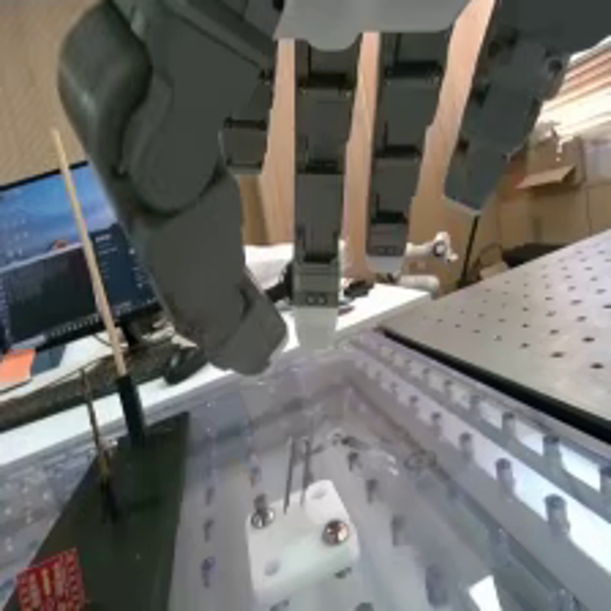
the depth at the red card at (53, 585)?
Approximately 5.1 in.
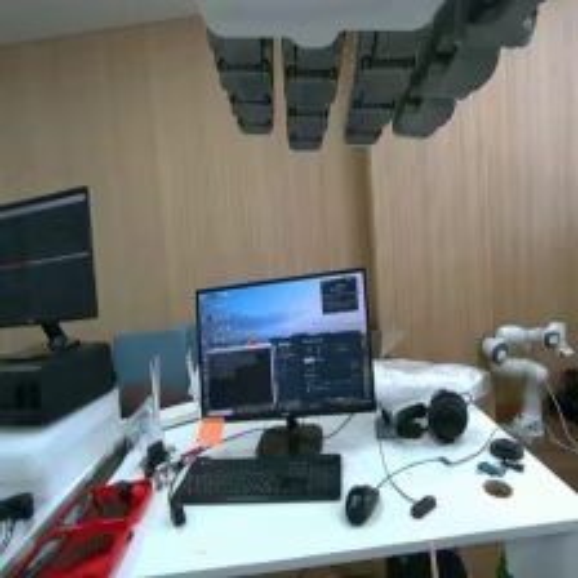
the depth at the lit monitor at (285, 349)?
Approximately 42.8 in.
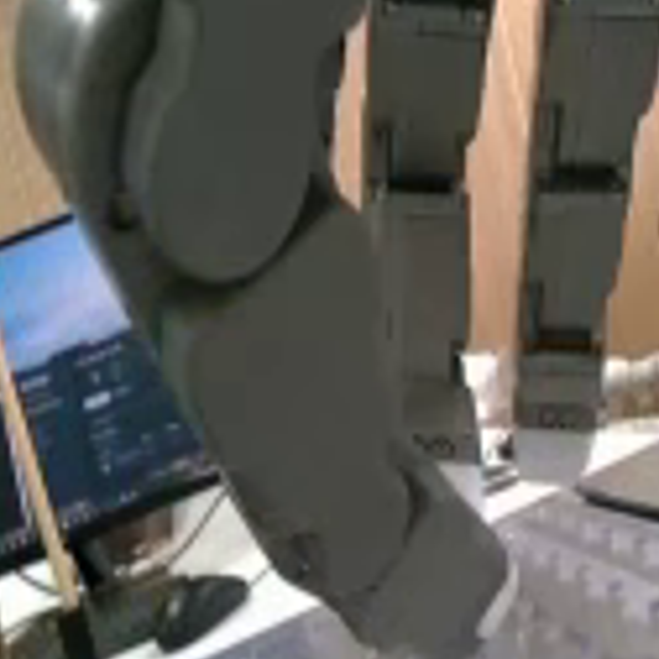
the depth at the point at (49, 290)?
Approximately 39.5 in.
